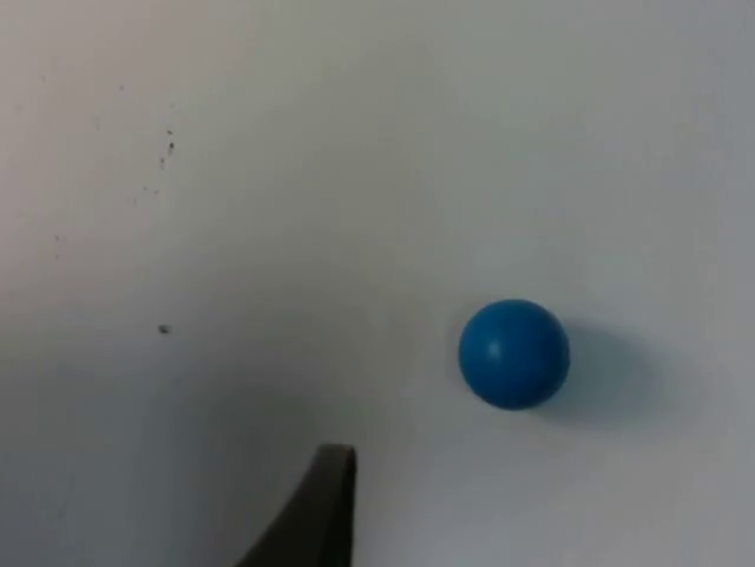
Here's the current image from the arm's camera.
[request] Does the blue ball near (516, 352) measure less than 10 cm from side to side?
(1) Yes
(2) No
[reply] 1
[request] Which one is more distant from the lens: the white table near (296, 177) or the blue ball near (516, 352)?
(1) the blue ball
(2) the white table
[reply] 2
